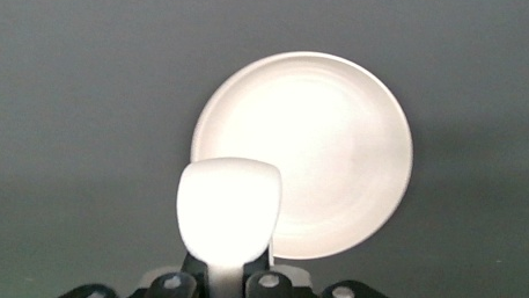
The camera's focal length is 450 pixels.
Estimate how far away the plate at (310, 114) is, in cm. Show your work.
Physical span ≈ 19.8 cm
Opposite edges: (242, 69), (379, 227)
Span in the image = sqrt((379 - 242)^2 + (227 - 69)^2) = 209 px
Depth = focal length * physical span / span in the image = 450 * 19.8 / 209 = 42.6 cm
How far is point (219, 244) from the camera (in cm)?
13.2
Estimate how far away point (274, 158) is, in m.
0.425
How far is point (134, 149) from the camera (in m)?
0.428
